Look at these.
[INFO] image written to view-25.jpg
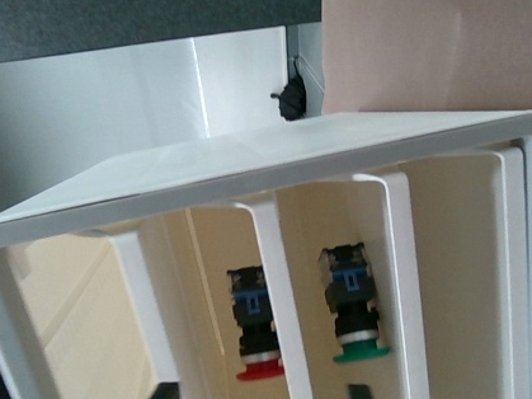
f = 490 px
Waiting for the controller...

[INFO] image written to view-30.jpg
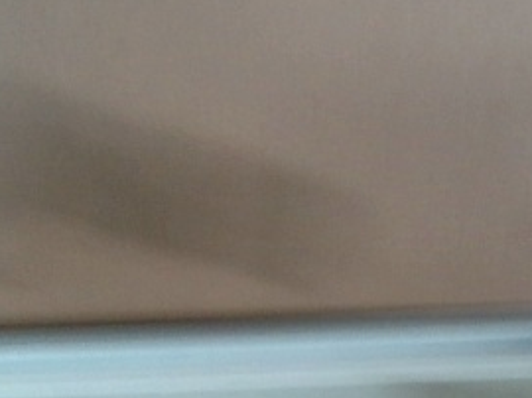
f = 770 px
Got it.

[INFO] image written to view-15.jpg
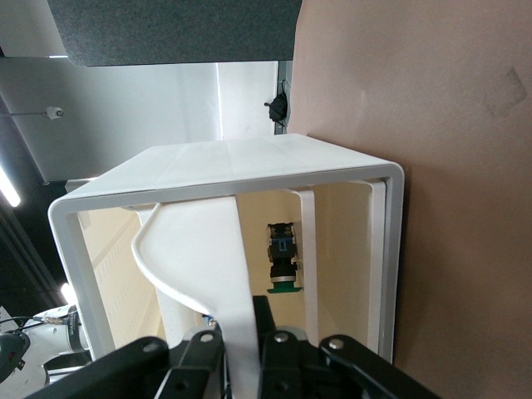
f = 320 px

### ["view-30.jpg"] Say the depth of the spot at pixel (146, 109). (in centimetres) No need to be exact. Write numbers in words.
twenty-four centimetres

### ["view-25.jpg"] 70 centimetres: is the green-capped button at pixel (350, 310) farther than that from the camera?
no

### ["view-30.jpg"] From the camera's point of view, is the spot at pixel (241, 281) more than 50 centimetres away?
no

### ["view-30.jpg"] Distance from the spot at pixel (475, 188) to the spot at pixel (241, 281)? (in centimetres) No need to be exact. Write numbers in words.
nine centimetres

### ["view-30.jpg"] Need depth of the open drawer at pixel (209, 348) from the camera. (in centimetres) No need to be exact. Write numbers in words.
twenty-six centimetres

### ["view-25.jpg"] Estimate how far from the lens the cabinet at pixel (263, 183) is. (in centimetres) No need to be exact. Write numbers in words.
twenty-three centimetres

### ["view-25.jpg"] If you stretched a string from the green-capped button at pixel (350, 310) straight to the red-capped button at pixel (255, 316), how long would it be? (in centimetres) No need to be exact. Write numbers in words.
six centimetres

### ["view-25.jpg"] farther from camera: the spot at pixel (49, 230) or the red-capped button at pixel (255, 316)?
the red-capped button at pixel (255, 316)

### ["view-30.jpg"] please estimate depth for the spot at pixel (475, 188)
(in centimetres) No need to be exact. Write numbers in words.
twenty-five centimetres

